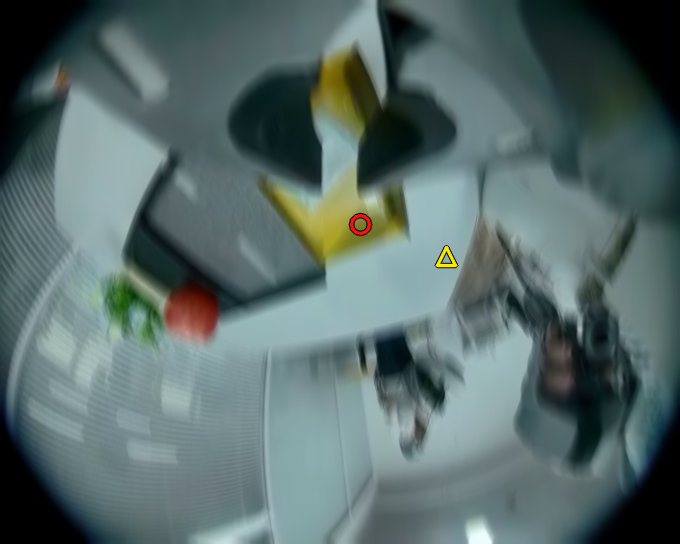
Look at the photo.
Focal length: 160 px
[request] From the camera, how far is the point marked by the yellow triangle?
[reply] 301 millimeters
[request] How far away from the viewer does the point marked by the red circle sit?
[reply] 224 millimeters
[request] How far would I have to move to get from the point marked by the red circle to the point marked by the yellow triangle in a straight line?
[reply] 213 millimeters
